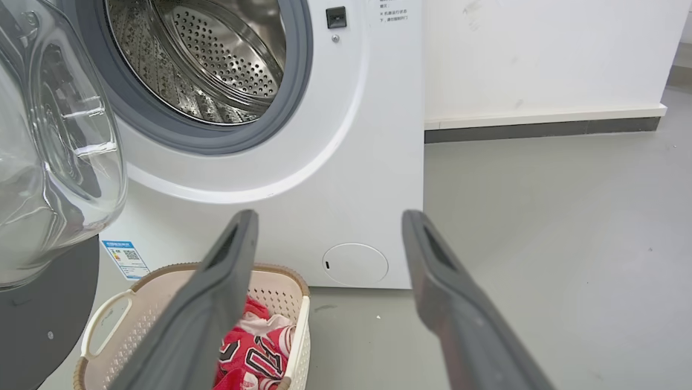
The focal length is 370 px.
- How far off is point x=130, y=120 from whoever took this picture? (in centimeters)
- Along the camera's viewing axis, point x=130, y=120 is 53.4 centimeters out.
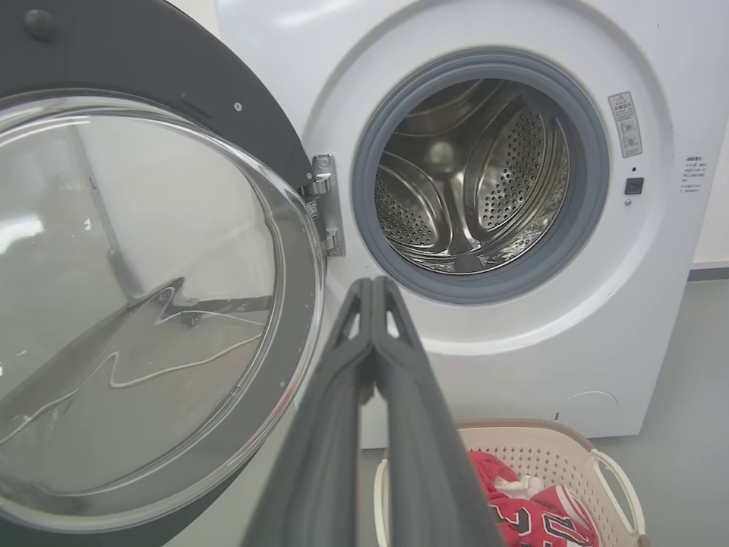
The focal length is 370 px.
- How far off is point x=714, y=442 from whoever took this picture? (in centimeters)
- Along the camera's viewing axis, point x=714, y=442 is 62.6 centimeters out.
